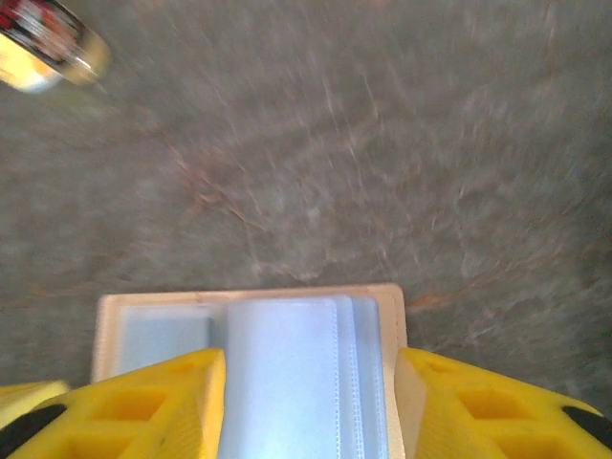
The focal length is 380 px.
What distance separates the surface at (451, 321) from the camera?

155 mm

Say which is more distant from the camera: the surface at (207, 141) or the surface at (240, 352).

The surface at (207, 141)

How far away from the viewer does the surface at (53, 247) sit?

233 mm

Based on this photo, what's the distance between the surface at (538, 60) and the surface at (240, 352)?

191 mm

